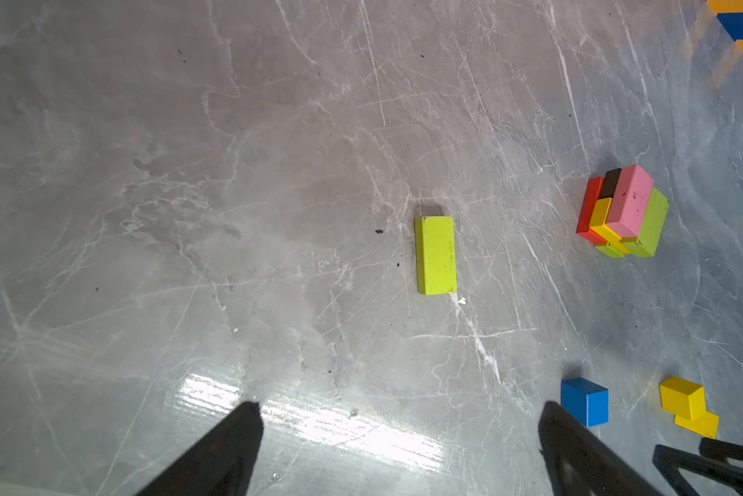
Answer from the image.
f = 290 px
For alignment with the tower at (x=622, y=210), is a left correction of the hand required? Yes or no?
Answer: No.
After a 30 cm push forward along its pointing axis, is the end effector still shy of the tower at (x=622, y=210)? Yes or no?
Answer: No.
